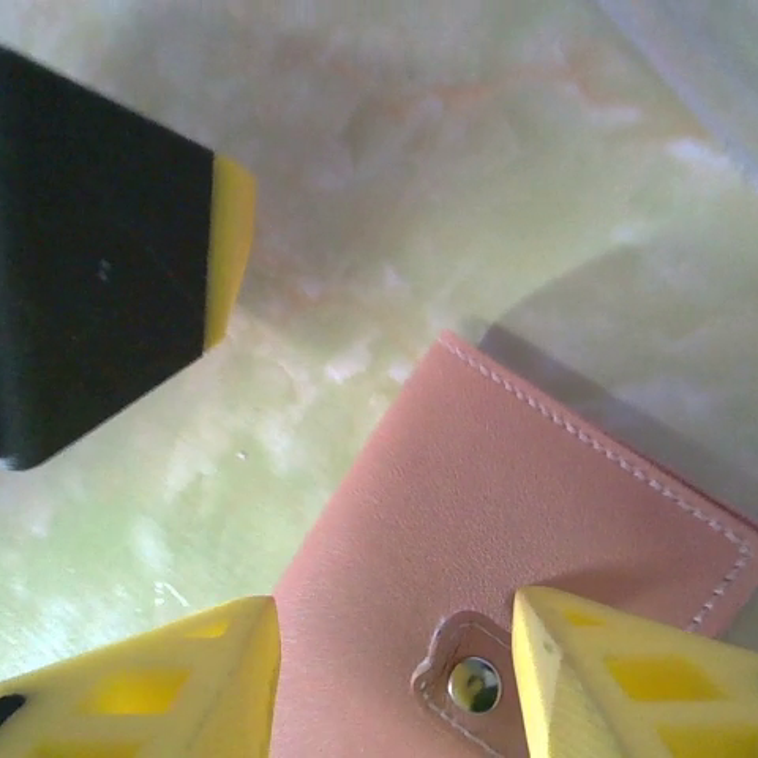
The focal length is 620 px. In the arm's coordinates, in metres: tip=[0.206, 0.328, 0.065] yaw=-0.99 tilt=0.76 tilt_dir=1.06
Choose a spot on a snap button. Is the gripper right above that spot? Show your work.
Snap button: pixel (471, 684)
Spot straight below the gripper: (447, 601)
Error right in the picture ≈ 0.004 m
Error up in the picture ≈ -0.014 m
Picture right, in the arm's axes = (cos(yaw), sin(yaw)) = (cos(-0.99), sin(-0.99)) = (0.549, -0.836)
Picture up, in the arm's axes = (-sin(yaw), cos(yaw)) = (0.836, 0.549)
Move = error right × picture right + error up × picture up = 0.004 × (0.549, -0.836) + (-0.014) × (0.836, 0.549) = (-0.010, -0.011) m
Target = tip + move = (0.206, 0.328) + (-0.010, -0.011) = (0.196, 0.317) m
Distance to move = √((-0.010)² + (-0.011)²) = 0.015 m
Lined up (within 0.02 m)? 0.015 < 0.02, so yes
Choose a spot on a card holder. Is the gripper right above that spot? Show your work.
Card holder: pixel (506, 506)
Spot straight below the gripper: (447, 601)
Error right in the picture ≈ 0.012 m
Error up in the picture ≈ 0.017 m
Picture right, in the arm's axes = (cos(yaw), sin(yaw)) = (cos(-0.99), sin(-0.99)) = (0.549, -0.836)
Picture up, in the arm's axes = (-sin(yaw), cos(yaw)) = (0.836, 0.549)
Move = error right × picture right + error up × picture up = 0.012 × (0.549, -0.836) + 0.017 × (0.836, 0.549) = (0.021, -0.001) m
Target = tip + move = (0.206, 0.328) + (0.021, -0.001) = (0.227, 0.327) m
Distance to move = √(0.021² + (-0.001)²) = 0.021 m
Lined up (within 0.02 m)? 0.021 ≥ 0.02, so no
